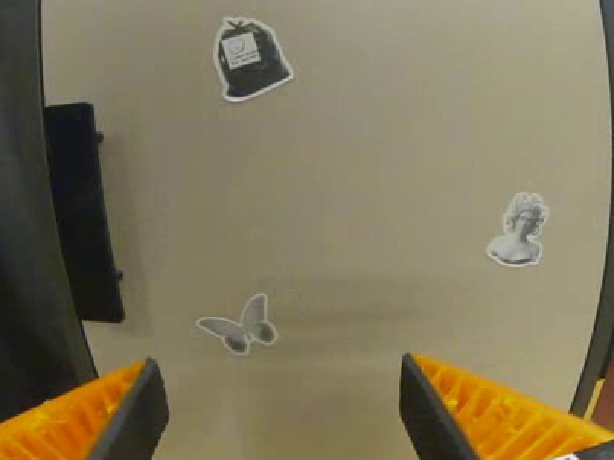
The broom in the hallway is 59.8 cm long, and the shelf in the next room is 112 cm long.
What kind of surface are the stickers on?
A flat, beige panel
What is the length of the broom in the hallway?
59.8 cm
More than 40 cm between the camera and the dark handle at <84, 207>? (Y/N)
N
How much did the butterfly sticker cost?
Can't tell from the photo.
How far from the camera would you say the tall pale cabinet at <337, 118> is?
Looks like 26.8 cm.
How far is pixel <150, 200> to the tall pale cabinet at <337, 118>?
Around 12.4 cm.
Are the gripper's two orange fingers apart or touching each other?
The two fingers are apart, with a wide gap between them.
